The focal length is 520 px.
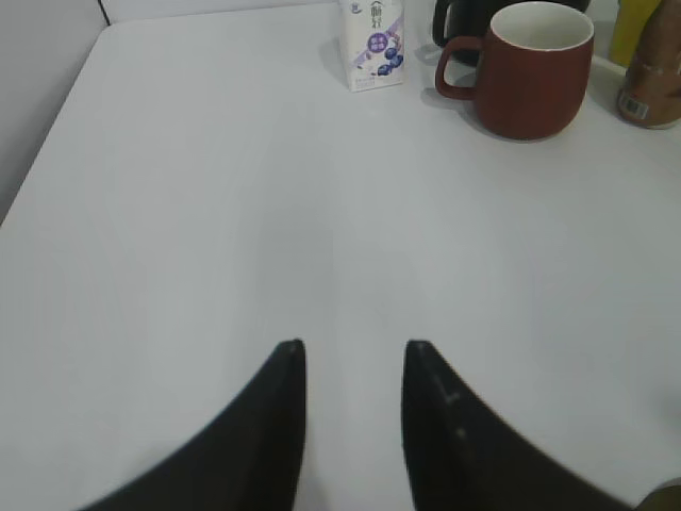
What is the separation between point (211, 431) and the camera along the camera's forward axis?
8.1 centimetres

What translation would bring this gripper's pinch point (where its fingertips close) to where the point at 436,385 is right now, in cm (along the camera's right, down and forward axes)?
(1.5, -0.5, -2.6)

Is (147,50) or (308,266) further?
(147,50)

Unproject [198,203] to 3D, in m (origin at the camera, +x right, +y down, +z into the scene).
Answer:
(-0.114, -0.027, 0.421)

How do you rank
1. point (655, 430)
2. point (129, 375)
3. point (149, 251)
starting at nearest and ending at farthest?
point (655, 430) → point (129, 375) → point (149, 251)

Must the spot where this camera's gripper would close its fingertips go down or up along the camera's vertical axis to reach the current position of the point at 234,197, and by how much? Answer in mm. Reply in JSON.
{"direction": "up", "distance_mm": 64}

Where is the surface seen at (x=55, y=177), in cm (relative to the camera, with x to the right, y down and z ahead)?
(-24.5, -5.2, 45.5)

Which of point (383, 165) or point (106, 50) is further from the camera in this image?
point (106, 50)

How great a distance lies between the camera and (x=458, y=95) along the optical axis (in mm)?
467

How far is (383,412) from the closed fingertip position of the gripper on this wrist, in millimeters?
188

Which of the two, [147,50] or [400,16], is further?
[147,50]

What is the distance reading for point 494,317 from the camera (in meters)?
0.33

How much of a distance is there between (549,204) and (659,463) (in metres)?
0.19

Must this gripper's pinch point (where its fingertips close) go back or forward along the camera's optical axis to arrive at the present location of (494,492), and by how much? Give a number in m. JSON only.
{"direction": "back", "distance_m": 0.056}

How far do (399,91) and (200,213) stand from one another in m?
0.23

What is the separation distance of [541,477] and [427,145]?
1.314ft

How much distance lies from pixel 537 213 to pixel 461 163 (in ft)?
0.25

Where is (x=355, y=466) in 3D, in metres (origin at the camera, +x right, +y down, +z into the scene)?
(0.008, 0.121, 0.277)

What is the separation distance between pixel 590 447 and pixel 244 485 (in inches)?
10.42

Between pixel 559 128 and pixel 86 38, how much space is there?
0.52 meters

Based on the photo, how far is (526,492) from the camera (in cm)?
6.5

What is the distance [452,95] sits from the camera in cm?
46.7

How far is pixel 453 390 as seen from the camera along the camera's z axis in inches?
3.66

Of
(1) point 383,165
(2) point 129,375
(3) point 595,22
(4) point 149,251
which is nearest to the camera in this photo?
(2) point 129,375

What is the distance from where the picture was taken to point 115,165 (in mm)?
461

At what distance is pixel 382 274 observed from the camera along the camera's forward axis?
0.36 metres

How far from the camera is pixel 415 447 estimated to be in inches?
4.02
